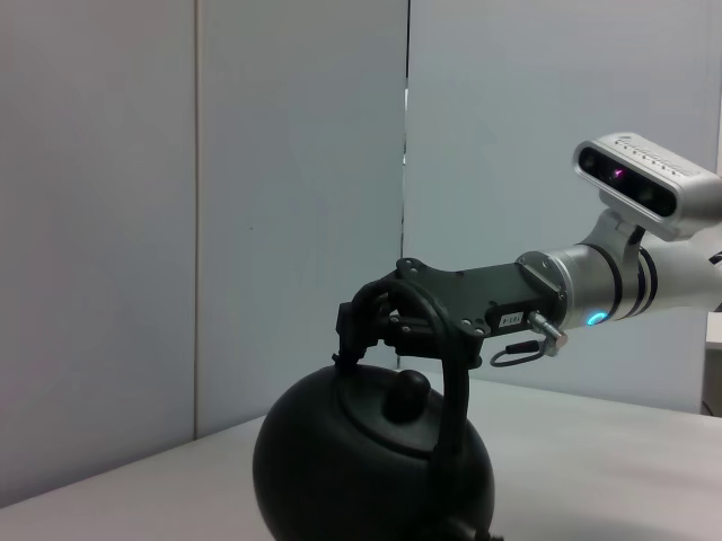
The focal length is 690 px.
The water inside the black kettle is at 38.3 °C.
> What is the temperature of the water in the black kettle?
The water in the black kettle is at 38.3 °C.
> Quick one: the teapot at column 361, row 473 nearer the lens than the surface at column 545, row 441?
yes
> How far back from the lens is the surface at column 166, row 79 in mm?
610
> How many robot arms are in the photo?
One
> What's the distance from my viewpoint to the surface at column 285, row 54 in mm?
743
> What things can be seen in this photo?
A black kettle, a robot arm with a black gripper and a silver camera, a white tabletop and pale wall panels.
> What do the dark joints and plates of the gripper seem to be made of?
Black metal or plastic
